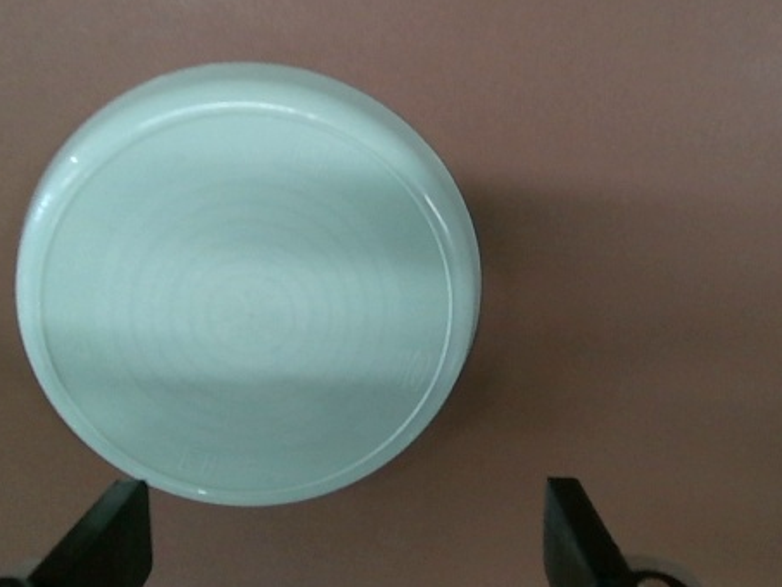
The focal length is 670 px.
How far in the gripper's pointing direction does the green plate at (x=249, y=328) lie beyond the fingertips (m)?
Roughly 0.093 meters ahead of the tips.
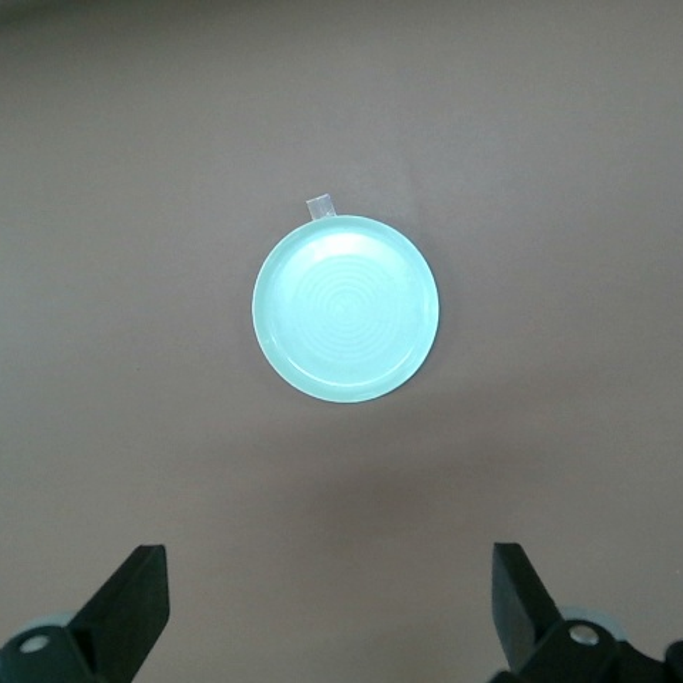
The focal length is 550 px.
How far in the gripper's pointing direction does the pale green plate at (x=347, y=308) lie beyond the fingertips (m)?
Roughly 0.401 meters ahead of the tips.
